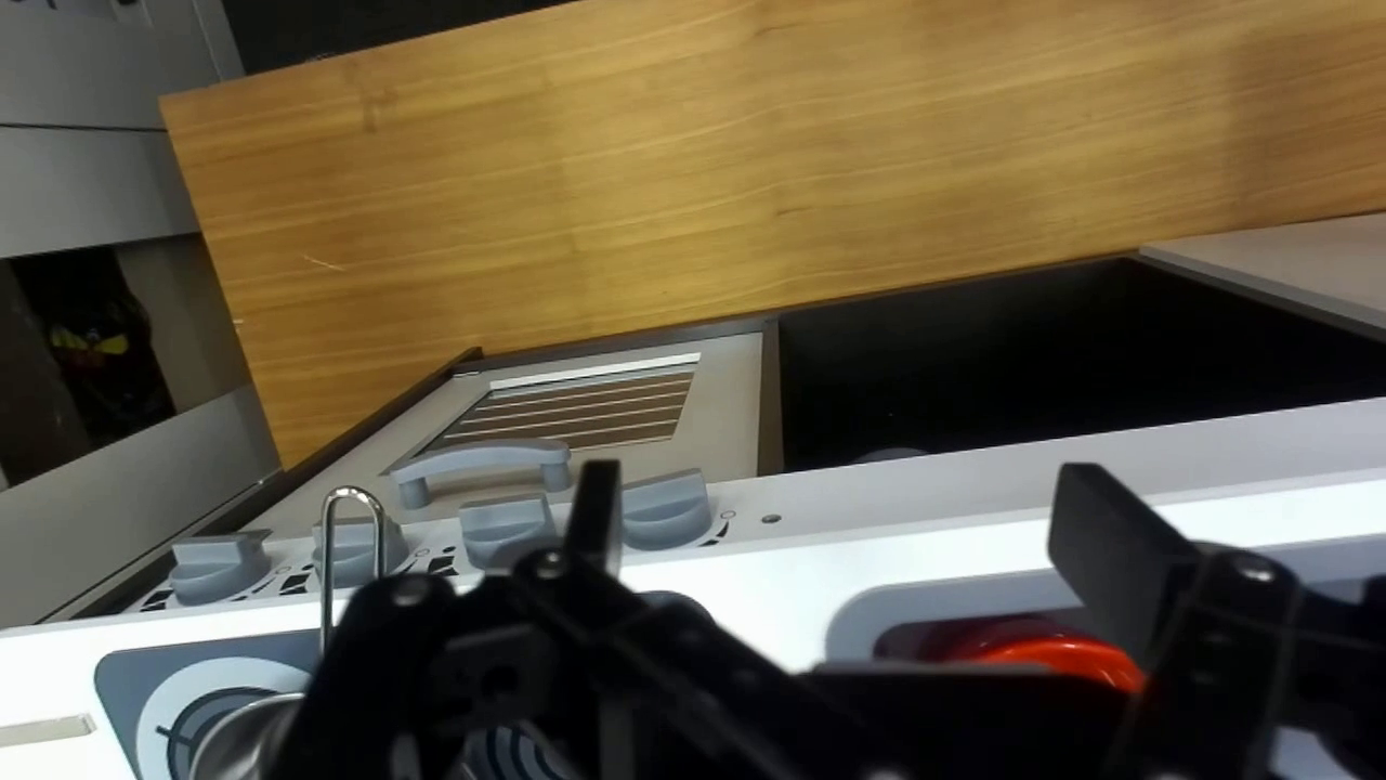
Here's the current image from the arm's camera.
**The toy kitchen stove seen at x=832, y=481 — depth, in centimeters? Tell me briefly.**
About 34.0 centimetres from the camera.

